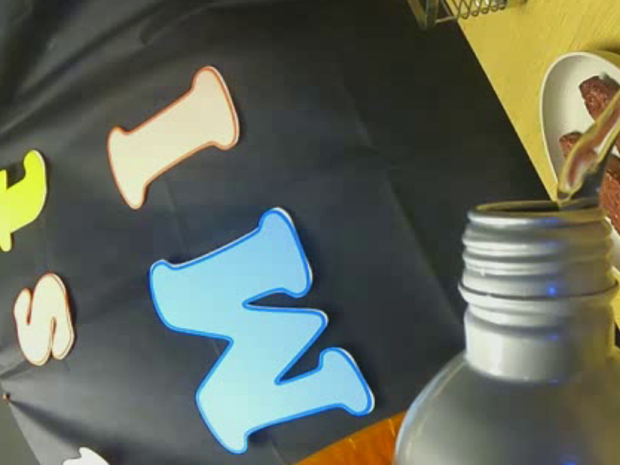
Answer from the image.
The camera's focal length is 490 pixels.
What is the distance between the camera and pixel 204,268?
I'd say 732 mm.
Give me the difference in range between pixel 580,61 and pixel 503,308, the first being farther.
Around 206 mm deeper.
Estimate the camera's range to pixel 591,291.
76 mm, roughly.
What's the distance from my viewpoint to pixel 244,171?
About 736 mm.
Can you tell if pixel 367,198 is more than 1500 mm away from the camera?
Nope.
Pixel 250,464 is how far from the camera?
That's 652 mm.
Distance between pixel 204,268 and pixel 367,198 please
Around 278 mm, point to point.
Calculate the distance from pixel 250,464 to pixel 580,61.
roughly 707 mm
